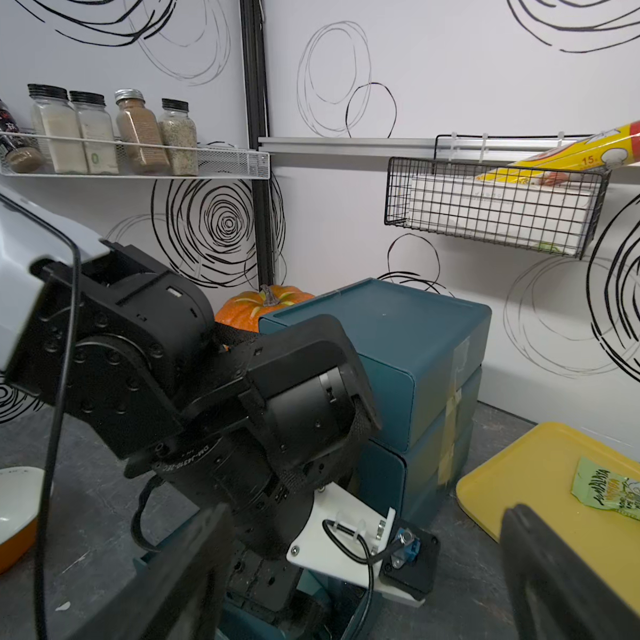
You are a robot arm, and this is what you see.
The arm's lateral step to align the jaws with the basket at pixel (538, 212) is 19.4 cm to the right.
The gripper-frame vertical offset from the gripper line to the basket at pixel (538, 212) comes out to 0.7 cm up.
Measured along the approach axis, the fingertips are short of the basket at pixel (538, 212) by 35.6 cm.
